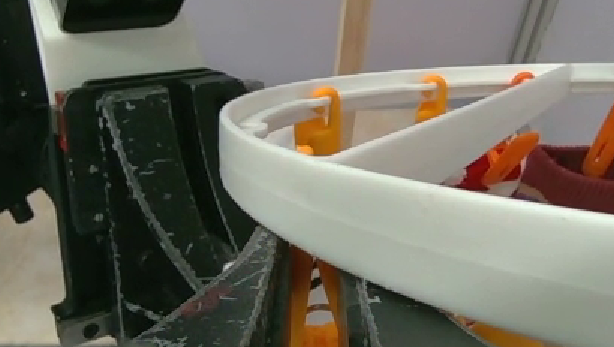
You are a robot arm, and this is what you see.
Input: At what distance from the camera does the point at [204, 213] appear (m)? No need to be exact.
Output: 0.22 metres.
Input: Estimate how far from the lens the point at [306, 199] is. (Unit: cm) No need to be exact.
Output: 11 centimetres.
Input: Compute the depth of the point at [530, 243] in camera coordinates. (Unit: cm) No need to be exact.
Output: 8 centimetres.
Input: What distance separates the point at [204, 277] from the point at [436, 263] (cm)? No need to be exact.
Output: 13 centimetres.
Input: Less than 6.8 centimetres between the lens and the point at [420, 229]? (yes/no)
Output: No.
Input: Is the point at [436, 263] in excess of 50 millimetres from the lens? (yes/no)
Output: Yes.
